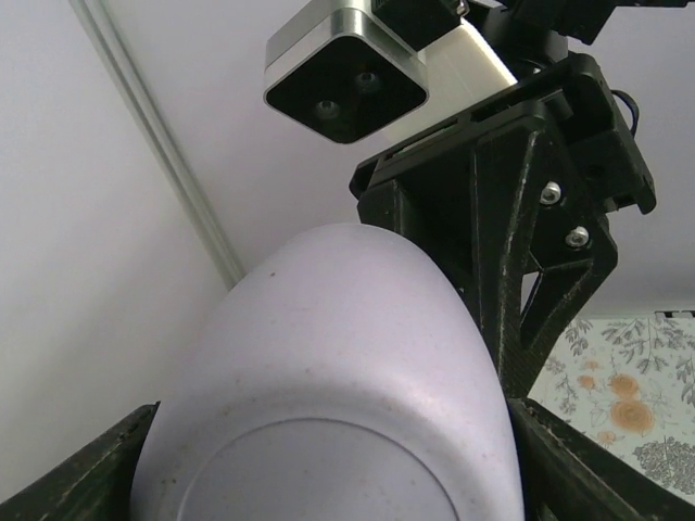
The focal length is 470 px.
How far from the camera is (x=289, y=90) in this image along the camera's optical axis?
0.147 m

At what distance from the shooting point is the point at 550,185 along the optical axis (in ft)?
0.481

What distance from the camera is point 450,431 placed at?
0.225 feet

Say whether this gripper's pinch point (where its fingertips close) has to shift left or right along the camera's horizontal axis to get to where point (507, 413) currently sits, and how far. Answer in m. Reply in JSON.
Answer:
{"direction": "right", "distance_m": 0.030}

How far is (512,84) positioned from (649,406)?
513 millimetres

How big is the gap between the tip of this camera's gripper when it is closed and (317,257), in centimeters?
3.5

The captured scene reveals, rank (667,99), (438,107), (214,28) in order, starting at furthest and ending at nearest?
(214,28) → (667,99) → (438,107)

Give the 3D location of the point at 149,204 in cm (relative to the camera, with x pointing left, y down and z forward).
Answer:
(28.4, -8.0, 65.8)

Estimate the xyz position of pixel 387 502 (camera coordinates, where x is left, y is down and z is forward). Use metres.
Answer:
(-0.006, 0.035, 0.068)

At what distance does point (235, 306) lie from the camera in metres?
0.089

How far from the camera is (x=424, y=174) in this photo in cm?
16.3

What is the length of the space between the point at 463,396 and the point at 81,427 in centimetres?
59.0

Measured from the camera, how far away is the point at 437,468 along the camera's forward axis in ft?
0.224

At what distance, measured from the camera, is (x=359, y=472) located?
69 mm

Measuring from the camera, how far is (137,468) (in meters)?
0.065

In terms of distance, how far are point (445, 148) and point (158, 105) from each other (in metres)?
0.607

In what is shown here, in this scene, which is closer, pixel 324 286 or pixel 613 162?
pixel 324 286

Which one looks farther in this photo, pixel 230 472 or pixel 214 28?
pixel 214 28

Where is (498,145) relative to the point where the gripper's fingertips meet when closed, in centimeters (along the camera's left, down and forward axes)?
(-4.8, -6.8, 4.7)

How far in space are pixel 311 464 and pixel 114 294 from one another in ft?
1.968

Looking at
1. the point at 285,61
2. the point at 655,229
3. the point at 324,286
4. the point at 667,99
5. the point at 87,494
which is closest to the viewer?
the point at 87,494

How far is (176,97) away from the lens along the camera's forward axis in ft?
2.094

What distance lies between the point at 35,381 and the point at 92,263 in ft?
0.489

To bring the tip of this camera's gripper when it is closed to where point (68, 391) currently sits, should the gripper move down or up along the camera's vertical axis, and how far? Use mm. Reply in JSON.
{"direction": "down", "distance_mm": 116}

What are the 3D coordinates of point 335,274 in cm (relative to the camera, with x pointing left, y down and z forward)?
(0.3, 0.3, 9.1)

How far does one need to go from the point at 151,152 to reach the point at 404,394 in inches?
27.09

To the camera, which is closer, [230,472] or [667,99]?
[230,472]
